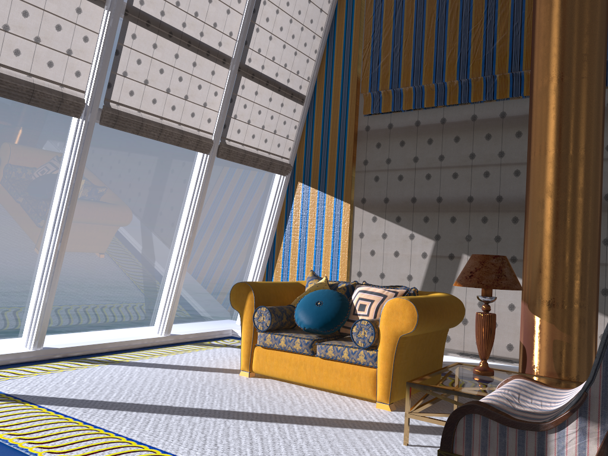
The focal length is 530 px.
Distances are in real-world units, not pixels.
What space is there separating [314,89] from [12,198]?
21.7 m

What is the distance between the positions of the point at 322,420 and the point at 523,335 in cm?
154

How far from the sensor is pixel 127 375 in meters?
4.36

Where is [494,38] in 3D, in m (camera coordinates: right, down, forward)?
(1.90, -2.07, 5.59)

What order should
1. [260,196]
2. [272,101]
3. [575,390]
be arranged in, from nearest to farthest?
1. [575,390]
2. [272,101]
3. [260,196]

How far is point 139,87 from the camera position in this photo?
16.2ft

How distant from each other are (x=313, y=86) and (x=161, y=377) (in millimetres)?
4246

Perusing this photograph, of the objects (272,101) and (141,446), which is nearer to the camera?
(141,446)

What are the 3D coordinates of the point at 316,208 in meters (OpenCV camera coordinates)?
(0.02, -0.32, 6.82)

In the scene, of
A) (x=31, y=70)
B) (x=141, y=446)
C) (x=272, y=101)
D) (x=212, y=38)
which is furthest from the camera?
(x=272, y=101)

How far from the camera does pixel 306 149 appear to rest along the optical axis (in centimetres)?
698

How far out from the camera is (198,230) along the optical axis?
30.1 m

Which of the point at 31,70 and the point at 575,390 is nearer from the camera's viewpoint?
the point at 575,390

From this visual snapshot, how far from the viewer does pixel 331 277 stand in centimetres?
661

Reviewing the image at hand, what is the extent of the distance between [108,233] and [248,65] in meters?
23.3

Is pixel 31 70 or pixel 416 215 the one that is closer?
pixel 31 70

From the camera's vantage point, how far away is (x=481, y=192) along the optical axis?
18.7 ft

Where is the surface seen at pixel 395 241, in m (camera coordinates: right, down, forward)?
(0.94, 0.10, 6.21)

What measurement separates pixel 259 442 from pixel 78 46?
350cm

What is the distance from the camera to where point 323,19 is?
6.79 m

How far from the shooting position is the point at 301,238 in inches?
272

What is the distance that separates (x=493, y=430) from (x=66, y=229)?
13.2 ft

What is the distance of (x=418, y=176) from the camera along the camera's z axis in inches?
240
